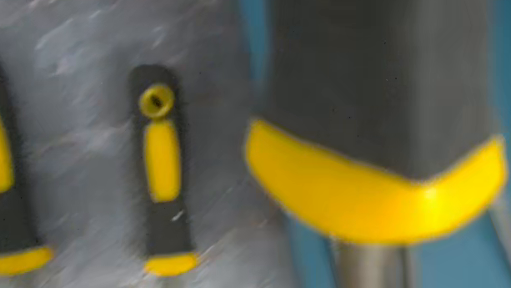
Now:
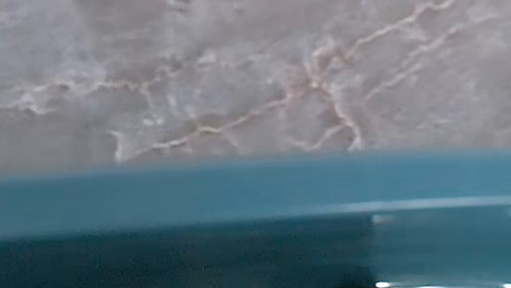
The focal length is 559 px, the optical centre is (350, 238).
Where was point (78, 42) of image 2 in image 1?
out of view
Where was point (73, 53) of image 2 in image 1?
out of view
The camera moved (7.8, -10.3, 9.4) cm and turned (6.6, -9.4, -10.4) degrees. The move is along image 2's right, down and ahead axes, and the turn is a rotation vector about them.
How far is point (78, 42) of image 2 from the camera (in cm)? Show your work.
Match in image 1: out of view, so can't triangulate
Estimated depth ≈ 11.1 cm
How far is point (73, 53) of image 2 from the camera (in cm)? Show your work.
Match in image 1: out of view, so can't triangulate
Estimated depth ≈ 11.1 cm
